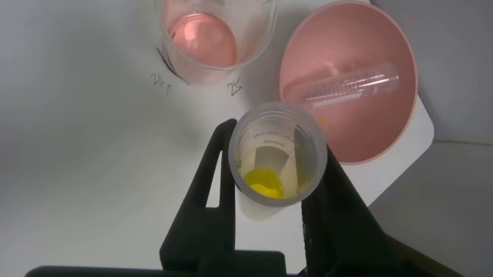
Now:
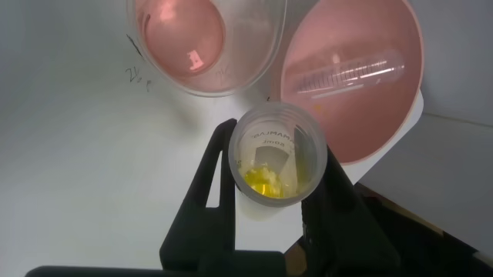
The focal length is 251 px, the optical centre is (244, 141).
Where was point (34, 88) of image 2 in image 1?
[77, 84]
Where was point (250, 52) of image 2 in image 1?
[258, 67]
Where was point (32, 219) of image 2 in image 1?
[53, 203]
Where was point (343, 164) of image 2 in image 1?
[343, 163]
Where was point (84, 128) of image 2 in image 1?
[111, 121]
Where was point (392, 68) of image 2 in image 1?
[387, 79]
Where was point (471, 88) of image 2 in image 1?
[474, 103]
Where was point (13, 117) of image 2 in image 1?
[57, 107]
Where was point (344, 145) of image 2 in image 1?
[347, 148]
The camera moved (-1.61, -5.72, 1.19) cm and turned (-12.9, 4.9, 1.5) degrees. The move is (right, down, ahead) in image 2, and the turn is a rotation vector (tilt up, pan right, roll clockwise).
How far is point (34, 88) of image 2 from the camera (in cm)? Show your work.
Match in image 1: (77, 84)
Lens distortion: small
Corrected for the turn = (77, 84) rotated by (12.9, -4.9, -1.5) degrees = (25, 19)
Shift in y = 19 - 88 = -69 px
Pixels from centre = 19 - 141 = -122 px
Depth = (focal length * move down - pixels from centre * move ahead) / shift = (251 * (-5.72) - (-122) * 1.19) / (-69) = (-1435.72 - (-145.18)) / (-69) = -1290.54 / (-69) = 18.7 cm
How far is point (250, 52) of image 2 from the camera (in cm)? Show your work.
Match in image 1: (258, 67)
Lens distortion: small
Corrected for the turn = (258, 67) rotated by (12.9, -4.9, -1.5) degrees = (234, 0)
Shift in y = 0 - 52 = -52 px
Pixels from centre = 0 - 141 = -141 px
Depth = (focal length * move down - pixels from centre * move ahead) / shift = (251 * (-5.72) - (-141) * 1.19) / (-52) = (-1435.72 - (-167.79)) / (-52) = -1267.93 / (-52) = 24.4 cm
